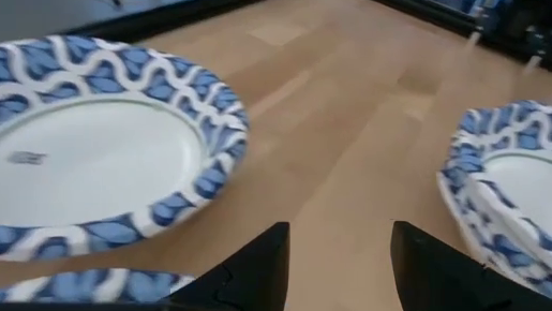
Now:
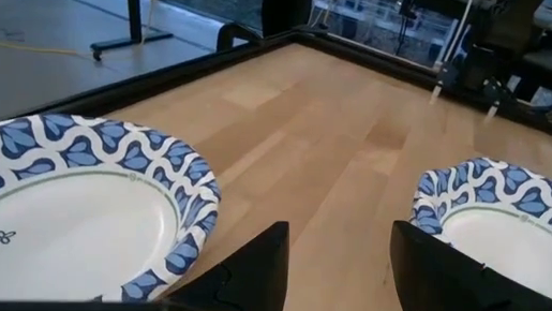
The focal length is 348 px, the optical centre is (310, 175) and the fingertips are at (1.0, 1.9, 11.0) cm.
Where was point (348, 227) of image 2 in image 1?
[378, 169]
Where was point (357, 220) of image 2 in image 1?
[387, 163]
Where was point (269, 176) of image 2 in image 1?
[296, 114]
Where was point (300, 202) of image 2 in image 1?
[328, 140]
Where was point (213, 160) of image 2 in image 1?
[239, 95]
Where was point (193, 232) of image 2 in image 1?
[221, 159]
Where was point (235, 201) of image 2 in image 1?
[261, 135]
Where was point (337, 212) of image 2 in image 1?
[366, 154]
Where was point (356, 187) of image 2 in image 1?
[387, 129]
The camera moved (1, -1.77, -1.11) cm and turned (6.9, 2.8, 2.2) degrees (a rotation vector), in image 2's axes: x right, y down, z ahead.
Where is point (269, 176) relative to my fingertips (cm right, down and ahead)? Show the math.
Match in image 1: (296, 114)
Lens distortion: small
Corrected for the turn = (296, 114) rotated by (-6.9, -2.8, -2.2) degrees = (278, 157)
Disparity in y = 157 - 176 = -19 px
Pixels from centre = 157 - 175 = -18 px
Depth = (focal length * move down - pixels from centre * move ahead) / disparity = (348 * (-1.77) - (-18) * (-1.11)) / (-19) = (-615.96 - 19.98) / (-19) = -635.94 / (-19) = 33.5 cm
Right of the camera = (x - centre x) * depth / focal length = (269 - 310) * 33.5 / 348 = -3.9 cm
Down from the camera = (y - centre y) * depth / focal length = (176 - 175) * 33.5 / 348 = 0.1 cm
From the fingertips = (right, down, depth) - fingertips = (-3.9, 0.1, 33.5) - (1.0, 1.9, 11.0) = (-4.9, -1.8, 22.5) cm
Between the fingers? no
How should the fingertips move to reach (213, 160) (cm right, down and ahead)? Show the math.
Match in image 1: (239, 95)
Lens distortion: small
Corrected for the turn = (239, 95) rotated by (-6.9, -2.8, -2.2) degrees = (220, 141)
Disparity in y = 141 - 160 = -19 px
Pixels from centre = 141 - 175 = -34 px
Depth = (focal length * move down - pixels from centre * move ahead) / disparity = (348 * (-1.77) - (-34) * (-1.11)) / (-19) = (-615.96 - 37.74) / (-19) = -653.7 / (-19) = 34.4 cm
Right of the camera = (x - centre x) * depth / focal length = (213 - 310) * 34.4 / 348 = -9.6 cm
Down from the camera = (y - centre y) * depth / focal length = (160 - 175) * 34.4 / 348 = -1.5 cm
From the fingertips = (right, down, depth) - fingertips = (-9.6, -1.5, 34.4) - (1.0, 1.9, 11.0) = (-10.6, -3.4, 23.4) cm
Between the fingers? no
